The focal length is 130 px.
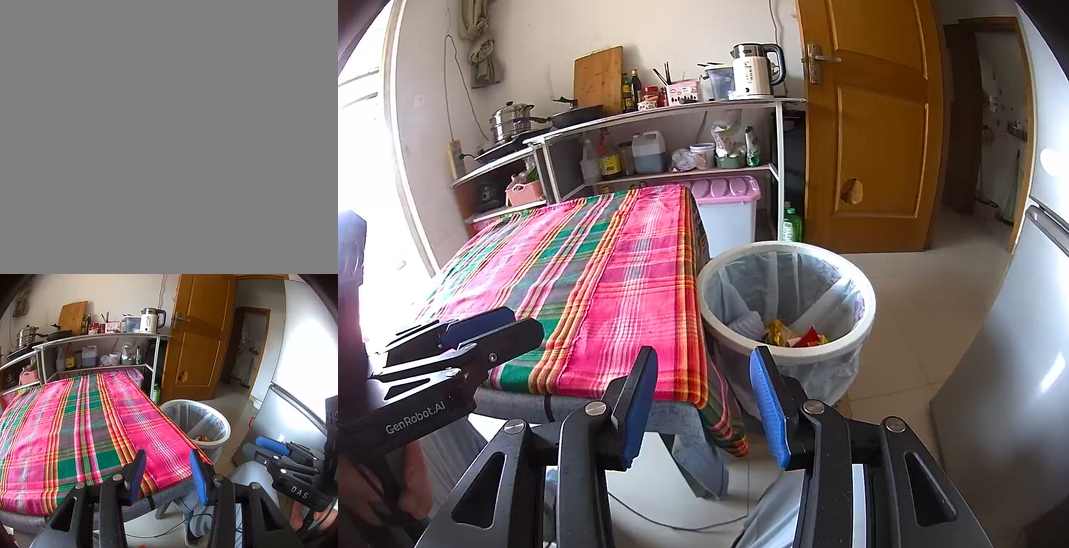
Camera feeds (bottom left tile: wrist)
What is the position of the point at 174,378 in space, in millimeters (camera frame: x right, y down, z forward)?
(75, -414, 1293)

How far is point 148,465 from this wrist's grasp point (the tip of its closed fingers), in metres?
0.073

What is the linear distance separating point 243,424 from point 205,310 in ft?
4.459

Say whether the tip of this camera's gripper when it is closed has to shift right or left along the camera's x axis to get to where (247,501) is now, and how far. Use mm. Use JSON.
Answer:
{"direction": "right", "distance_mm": 49}

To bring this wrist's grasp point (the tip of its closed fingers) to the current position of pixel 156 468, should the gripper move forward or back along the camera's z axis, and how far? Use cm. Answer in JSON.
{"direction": "forward", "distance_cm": 5.6}

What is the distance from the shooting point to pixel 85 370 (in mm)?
1075

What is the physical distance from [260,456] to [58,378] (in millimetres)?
1589

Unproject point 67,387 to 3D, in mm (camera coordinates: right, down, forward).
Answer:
(-380, -121, 380)

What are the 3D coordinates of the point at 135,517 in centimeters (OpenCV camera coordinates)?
(-4.4, 13.8, 13.8)

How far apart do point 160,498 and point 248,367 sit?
3.910 metres

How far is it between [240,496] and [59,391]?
546 millimetres

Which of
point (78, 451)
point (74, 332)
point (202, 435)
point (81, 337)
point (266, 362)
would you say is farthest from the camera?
point (266, 362)

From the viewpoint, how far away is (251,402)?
2061mm

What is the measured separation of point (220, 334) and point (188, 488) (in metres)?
1.581

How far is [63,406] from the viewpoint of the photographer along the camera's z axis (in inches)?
11.01

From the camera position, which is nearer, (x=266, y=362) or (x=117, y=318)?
(x=117, y=318)

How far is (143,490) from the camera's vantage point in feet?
0.485

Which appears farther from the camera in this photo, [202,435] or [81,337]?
[81,337]

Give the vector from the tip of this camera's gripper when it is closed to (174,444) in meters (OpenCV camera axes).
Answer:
(0.014, 0.013, 0.110)

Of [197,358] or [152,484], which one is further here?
[197,358]

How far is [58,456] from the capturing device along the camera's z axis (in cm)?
16.1

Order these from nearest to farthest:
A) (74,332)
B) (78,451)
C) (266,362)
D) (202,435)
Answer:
(78,451) → (202,435) → (74,332) → (266,362)

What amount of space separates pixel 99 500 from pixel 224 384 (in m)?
3.000

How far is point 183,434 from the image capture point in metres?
0.267

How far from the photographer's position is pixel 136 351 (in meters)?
1.165

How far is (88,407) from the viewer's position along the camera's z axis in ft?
0.978

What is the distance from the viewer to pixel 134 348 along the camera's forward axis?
3.703 feet
